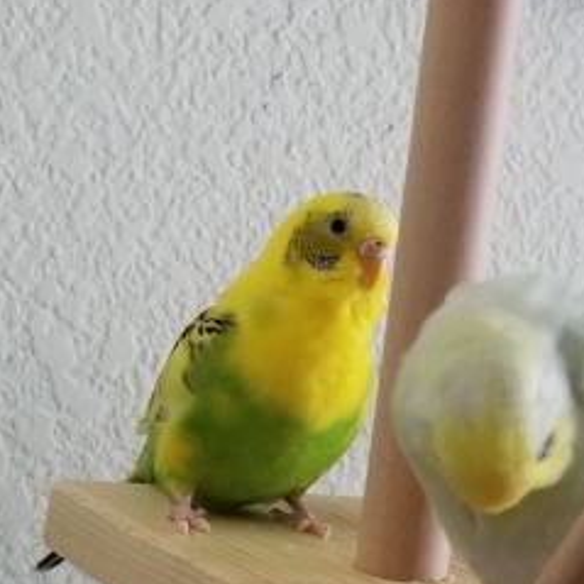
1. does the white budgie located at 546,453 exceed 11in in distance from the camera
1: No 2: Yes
2
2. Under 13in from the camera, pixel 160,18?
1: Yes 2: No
2
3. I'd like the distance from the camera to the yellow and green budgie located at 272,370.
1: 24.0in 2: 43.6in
1
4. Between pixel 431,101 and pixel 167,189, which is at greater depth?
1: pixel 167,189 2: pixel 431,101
1
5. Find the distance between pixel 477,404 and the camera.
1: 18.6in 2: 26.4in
1
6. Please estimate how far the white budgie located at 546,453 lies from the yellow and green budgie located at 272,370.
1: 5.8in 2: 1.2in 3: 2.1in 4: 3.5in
1
